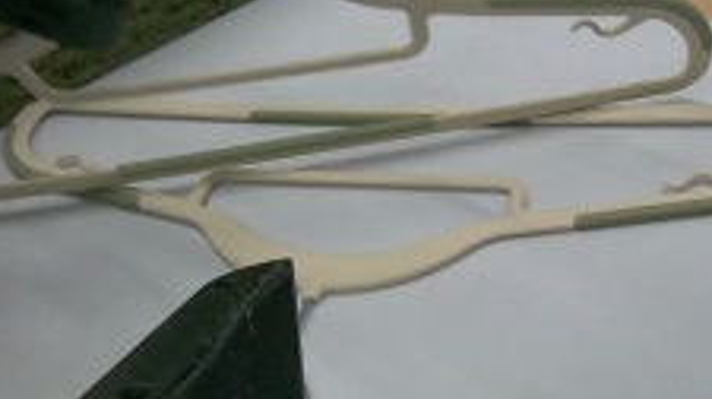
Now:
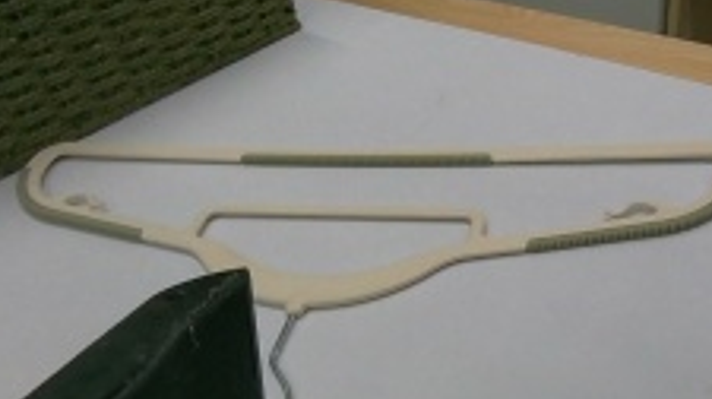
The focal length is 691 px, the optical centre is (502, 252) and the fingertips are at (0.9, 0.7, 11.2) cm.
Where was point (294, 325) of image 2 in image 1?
[312, 310]
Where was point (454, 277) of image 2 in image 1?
[490, 256]
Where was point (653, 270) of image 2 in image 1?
out of view
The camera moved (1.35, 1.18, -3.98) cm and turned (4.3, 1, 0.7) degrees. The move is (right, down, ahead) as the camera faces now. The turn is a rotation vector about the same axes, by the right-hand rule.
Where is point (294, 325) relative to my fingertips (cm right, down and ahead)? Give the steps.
In image 1: (312, 310)
Lens distortion: small
With the camera's turn undone = (312, 310) rotated by (-4.3, -1, -0.7) degrees = (298, 366)
Shift in y = 366 − 325 = 41 px
Pixels from centre = 366 − 252 = 114 px
Depth = (focal length × move down − pixels from centre × move ahead) ÷ shift = (691 × 1.18 − 114 × (-3.98)) ÷ 41 = (815.38 − (-453.72)) ÷ 41 = 1269.1 ÷ 41 = 31.0 cm
Right of the camera = (x − centre x) × depth ÷ focal length = (294 − 502) × 31.0 ÷ 691 = -9.3 cm
Down from the camera = (y − centre y) × depth ÷ focal length = (325 − 252) × 31.0 ÷ 691 = 3.3 cm
From the fingertips = (right, down, depth) − fingertips = (-9.3, 3.3, 31.0) − (0.9, 0.7, 11.2) = (-10.2, 2.6, 19.8) cm
Between the fingers? no
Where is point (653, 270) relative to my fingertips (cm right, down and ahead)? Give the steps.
In image 1: out of view, so can't triangulate
Depth ≈ 31.1 cm
Right of the camera = (x − centre x) × depth ÷ focal length = (653 − 502) × 31.1 ÷ 691 = 6.8 cm
Down from the camera = (y − centre y) × depth ÷ focal length = (270 − 252) × 31.1 ÷ 691 = 0.8 cm
From the fingertips = (right, down, depth) − fingertips = (6.8, 0.8, 31.1) − (0.9, 0.7, 11.2) = (5.9, 0.1, 19.9) cm
Between the fingers? no
